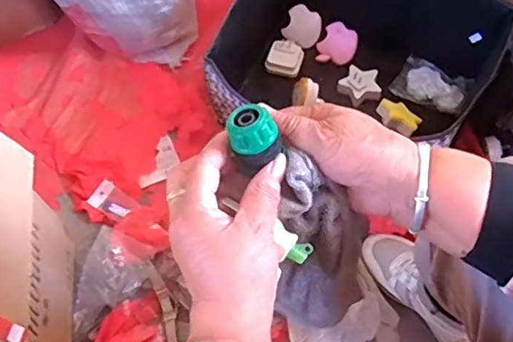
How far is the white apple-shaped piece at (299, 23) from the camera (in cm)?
97.6
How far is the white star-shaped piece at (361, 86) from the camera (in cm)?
94.6
